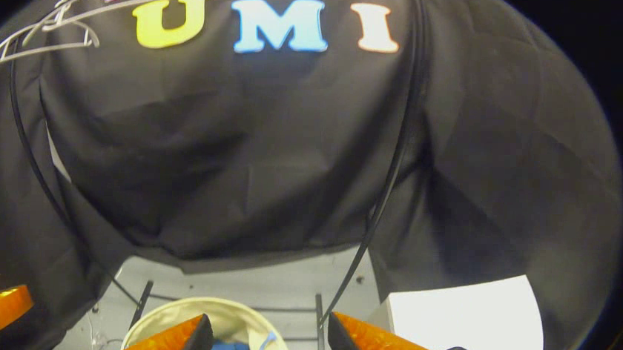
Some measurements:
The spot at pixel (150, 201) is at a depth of 82.3 cm.
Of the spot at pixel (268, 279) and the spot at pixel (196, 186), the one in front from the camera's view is the spot at pixel (196, 186).
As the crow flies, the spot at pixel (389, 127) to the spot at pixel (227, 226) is 85.0 cm.
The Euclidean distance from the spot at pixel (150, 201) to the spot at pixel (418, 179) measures 118.5 cm.
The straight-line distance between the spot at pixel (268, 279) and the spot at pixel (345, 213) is 51.6 cm.
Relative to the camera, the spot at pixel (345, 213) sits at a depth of 114.3 cm.
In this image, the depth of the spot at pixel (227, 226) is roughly 93.2 cm.
